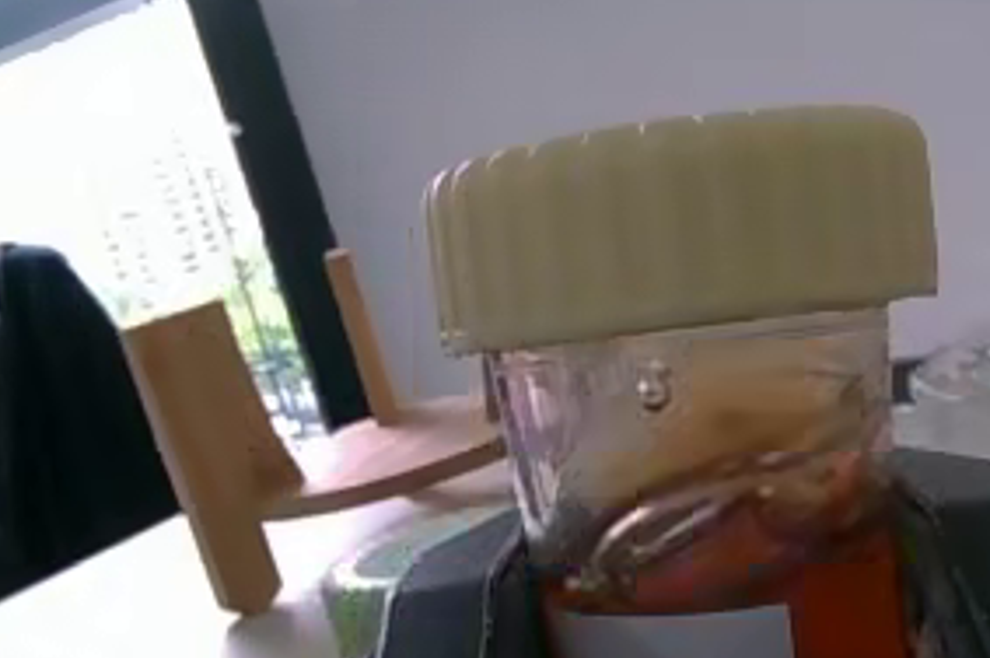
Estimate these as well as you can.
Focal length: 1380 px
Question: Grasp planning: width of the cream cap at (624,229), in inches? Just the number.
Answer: 0.5

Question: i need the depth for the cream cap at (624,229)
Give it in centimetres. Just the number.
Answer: 7.8

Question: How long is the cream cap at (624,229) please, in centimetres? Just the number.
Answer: 3.0

